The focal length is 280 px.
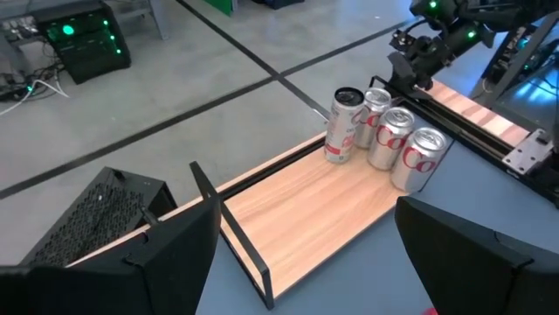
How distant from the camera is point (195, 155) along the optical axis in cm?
175.2

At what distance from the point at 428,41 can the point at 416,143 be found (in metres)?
0.20

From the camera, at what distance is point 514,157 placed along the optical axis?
667 millimetres

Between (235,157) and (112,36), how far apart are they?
4.929 feet

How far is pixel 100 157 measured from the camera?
5.687 feet

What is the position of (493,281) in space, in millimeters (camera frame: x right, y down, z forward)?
(48, 27, 63)

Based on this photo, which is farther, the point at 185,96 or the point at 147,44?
the point at 147,44

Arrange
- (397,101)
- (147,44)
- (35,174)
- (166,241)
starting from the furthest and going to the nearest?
(147,44)
(35,174)
(397,101)
(166,241)

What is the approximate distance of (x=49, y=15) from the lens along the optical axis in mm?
1951

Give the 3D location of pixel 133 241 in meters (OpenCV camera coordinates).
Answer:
(-0.037, 0.020, 0.070)

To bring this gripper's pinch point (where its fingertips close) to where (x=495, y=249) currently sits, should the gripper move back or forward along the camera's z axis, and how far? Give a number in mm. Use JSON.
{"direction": "back", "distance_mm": 45}

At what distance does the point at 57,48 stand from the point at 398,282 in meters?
2.62

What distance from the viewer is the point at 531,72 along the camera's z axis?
2.30m

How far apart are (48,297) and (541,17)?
63.5 centimetres

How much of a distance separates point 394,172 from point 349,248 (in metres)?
0.17

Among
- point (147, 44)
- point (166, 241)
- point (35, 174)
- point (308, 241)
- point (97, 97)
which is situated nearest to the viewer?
point (166, 241)

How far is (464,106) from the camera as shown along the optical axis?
2.728 feet

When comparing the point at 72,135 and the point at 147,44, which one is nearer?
the point at 72,135

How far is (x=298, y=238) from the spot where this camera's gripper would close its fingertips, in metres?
0.41

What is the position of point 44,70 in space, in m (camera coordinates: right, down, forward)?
(-1.901, -0.718, 2.234)

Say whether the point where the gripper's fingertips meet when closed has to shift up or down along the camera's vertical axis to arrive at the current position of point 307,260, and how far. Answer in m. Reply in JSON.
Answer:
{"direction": "down", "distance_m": 0.148}

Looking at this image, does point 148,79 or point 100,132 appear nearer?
point 100,132

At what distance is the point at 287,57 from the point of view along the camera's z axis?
2.57m

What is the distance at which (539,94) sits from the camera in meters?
2.12

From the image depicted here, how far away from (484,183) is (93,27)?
2.62 m

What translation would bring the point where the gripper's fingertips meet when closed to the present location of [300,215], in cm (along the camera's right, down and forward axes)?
(2.5, 8.4, 41.9)

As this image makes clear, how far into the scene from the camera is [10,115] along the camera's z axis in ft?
6.47
